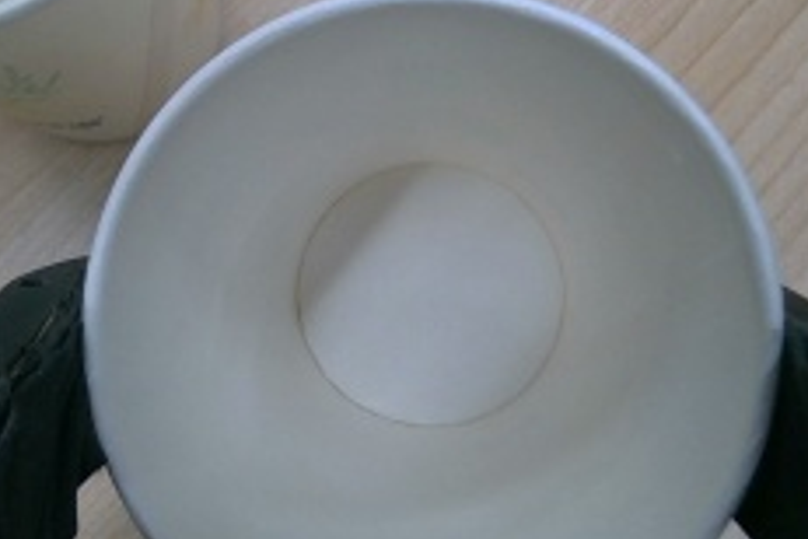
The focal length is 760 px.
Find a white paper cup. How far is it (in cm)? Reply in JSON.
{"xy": [424, 309], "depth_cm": 13.0}
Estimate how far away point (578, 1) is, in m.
0.17
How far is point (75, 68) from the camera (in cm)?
11.4
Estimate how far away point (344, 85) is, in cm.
9.3
